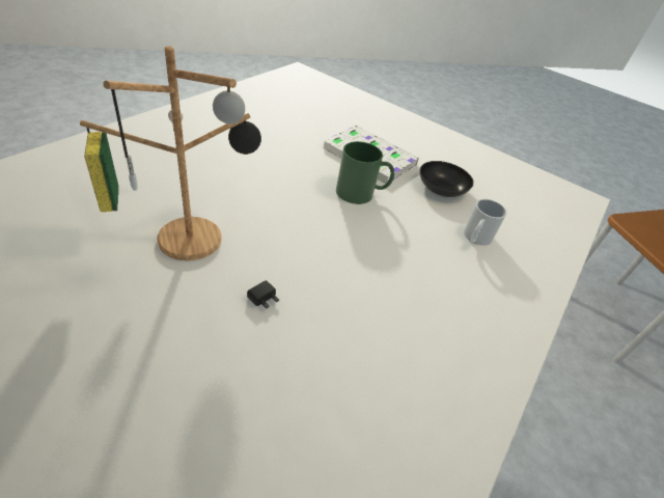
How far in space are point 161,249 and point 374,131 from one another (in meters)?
0.725

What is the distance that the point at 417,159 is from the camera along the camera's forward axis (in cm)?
114.8

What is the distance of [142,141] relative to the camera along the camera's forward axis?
0.686 meters

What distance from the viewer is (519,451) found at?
1448 millimetres

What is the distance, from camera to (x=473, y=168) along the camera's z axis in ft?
3.899

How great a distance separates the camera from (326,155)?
1.130 m

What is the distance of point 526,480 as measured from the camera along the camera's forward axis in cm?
138.1

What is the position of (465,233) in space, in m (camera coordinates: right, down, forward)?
(0.297, -0.034, 0.962)

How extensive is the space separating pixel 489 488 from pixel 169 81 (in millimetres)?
711

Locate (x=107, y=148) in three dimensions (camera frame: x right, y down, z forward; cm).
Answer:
(-35.1, -15.7, 68.4)

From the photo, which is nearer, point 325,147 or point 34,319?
point 34,319

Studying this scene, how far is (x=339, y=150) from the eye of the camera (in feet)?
3.679

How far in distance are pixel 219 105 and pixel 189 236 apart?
1.074ft

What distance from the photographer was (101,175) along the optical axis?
0.664 metres

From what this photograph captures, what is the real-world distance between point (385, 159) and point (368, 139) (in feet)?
0.326

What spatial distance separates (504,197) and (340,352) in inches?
25.98

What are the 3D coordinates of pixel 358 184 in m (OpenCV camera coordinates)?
(0.059, -0.143, 0.956)

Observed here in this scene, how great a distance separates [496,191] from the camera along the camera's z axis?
3.672 ft

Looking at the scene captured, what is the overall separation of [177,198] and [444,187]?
0.635m
